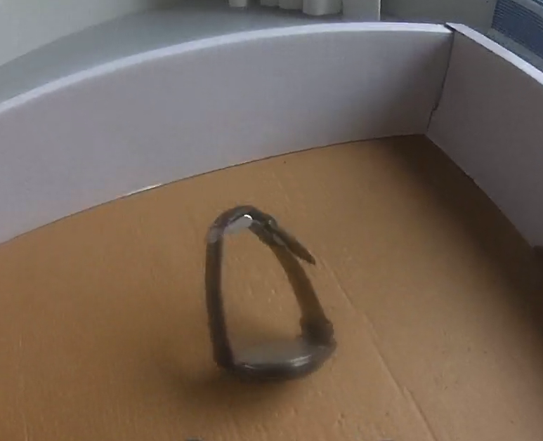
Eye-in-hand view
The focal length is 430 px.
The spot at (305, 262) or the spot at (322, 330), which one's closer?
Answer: The spot at (322, 330).
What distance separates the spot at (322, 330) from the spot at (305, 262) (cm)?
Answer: 4.5 cm.
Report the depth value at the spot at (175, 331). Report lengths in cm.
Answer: 20.7 cm.
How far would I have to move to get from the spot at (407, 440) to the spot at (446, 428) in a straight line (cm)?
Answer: 2.0 cm.
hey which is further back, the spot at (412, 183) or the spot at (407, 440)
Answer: The spot at (412, 183).
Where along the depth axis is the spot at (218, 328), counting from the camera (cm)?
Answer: 20.5 cm.
